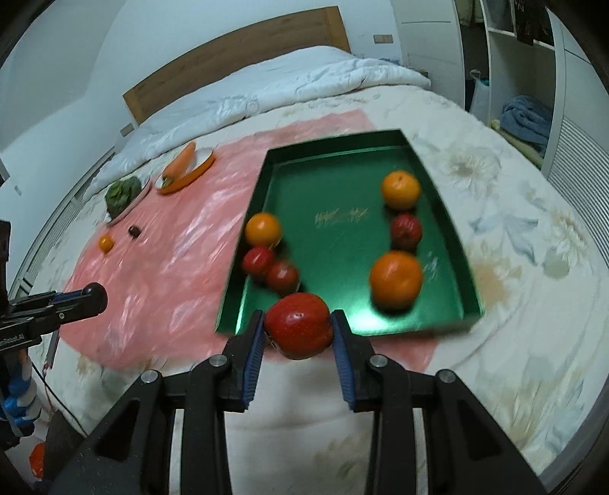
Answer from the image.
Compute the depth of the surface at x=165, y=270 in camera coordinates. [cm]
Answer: 28.6 cm
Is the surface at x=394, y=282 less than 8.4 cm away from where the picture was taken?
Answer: no
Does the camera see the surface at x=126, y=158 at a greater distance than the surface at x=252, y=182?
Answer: yes
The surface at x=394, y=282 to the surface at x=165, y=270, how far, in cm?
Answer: 28.2 cm
